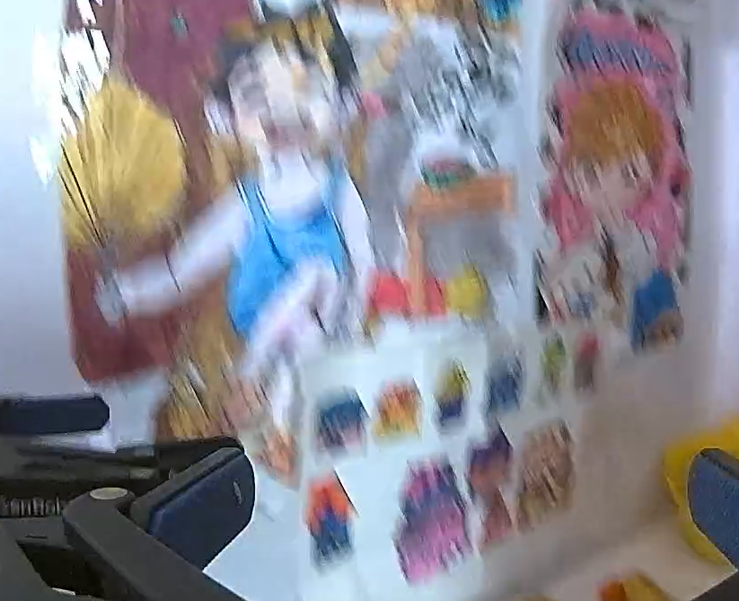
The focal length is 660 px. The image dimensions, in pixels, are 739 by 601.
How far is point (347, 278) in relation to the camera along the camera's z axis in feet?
1.586

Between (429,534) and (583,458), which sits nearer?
(429,534)

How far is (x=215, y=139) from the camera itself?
1.372ft

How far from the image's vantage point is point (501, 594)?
61.2cm

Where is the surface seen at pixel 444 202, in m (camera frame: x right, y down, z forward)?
(0.058, -0.076, 0.519)

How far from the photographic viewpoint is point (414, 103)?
489mm

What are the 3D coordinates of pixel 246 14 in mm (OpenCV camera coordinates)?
(-86, -187, 414)

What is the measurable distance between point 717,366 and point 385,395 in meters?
0.498

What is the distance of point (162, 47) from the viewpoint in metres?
0.390

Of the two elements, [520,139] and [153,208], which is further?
[520,139]

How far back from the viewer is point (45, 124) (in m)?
0.362

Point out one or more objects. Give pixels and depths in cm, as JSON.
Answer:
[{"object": "small orange fruit", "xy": [612, 591], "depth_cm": 59.4}]

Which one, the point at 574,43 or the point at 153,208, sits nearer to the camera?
the point at 153,208

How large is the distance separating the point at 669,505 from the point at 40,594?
838 millimetres

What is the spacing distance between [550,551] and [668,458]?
7.56 inches

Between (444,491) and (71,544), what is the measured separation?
0.509m

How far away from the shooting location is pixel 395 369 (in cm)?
51.3

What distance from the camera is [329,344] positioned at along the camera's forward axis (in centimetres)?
48.3
